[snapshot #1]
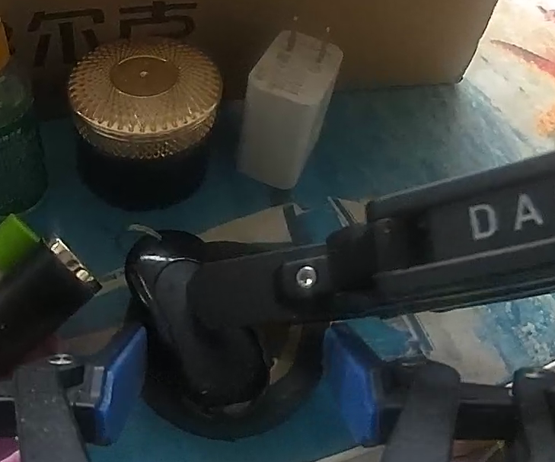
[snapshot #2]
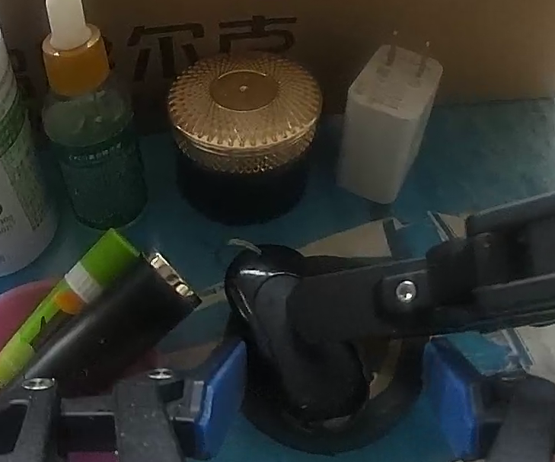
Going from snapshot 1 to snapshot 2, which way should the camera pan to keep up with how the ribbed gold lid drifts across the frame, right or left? right
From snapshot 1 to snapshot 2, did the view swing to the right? no
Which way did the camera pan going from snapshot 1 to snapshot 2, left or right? left
